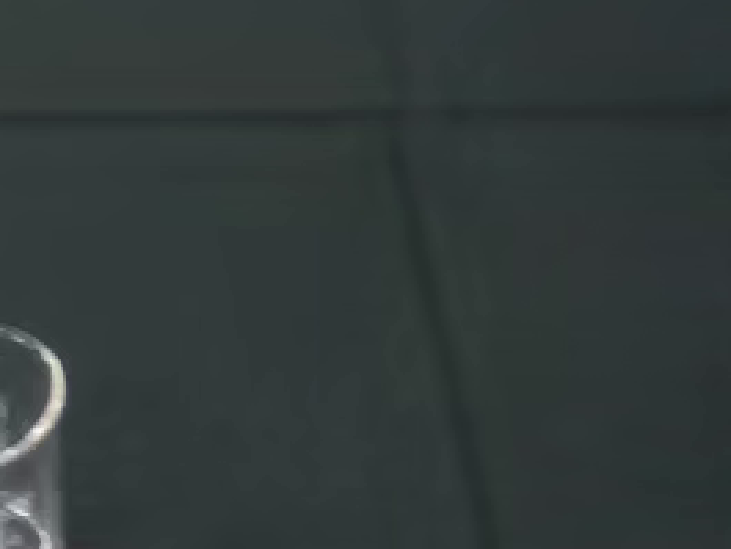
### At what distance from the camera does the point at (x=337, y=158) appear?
Maybe 78.4 cm.

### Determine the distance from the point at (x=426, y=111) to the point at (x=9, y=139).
About 20.0 cm, straight-line.

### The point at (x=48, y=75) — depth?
I'd estimate 81.0 cm.

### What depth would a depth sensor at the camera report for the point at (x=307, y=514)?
About 63.1 cm.

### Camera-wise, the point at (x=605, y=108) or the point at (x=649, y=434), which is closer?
the point at (x=649, y=434)

